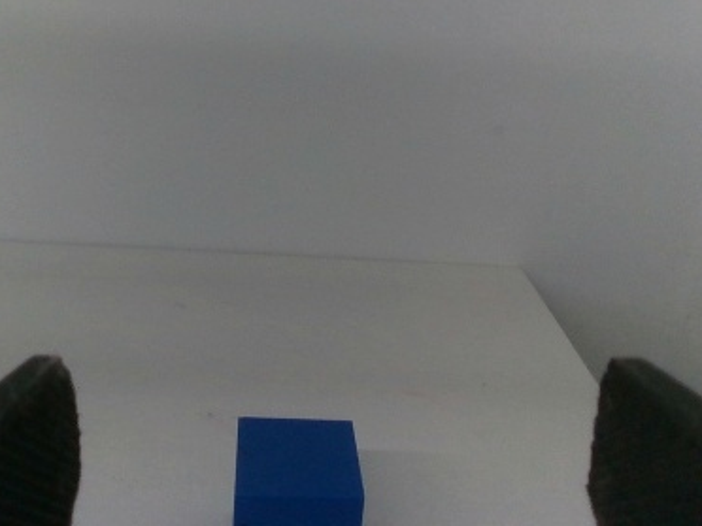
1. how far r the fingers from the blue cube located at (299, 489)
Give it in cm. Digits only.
23
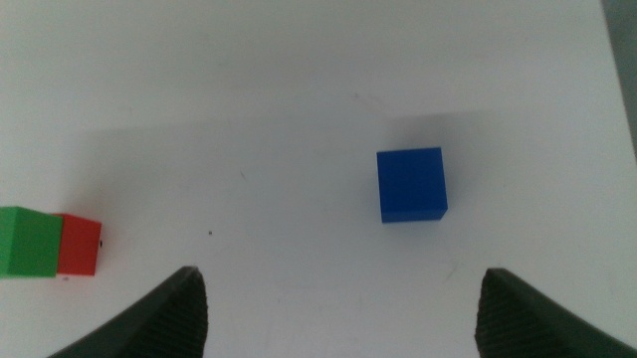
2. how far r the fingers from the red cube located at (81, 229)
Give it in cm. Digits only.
34
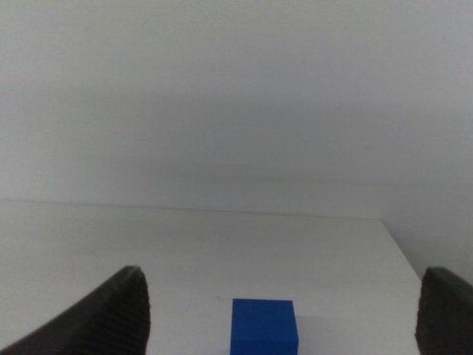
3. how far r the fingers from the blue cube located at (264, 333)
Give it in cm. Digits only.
23
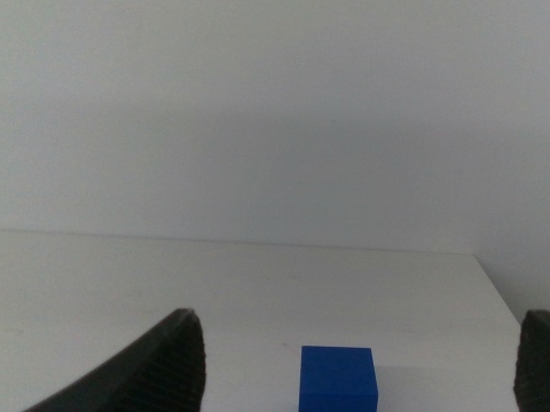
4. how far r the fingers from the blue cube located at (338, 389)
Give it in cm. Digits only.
23
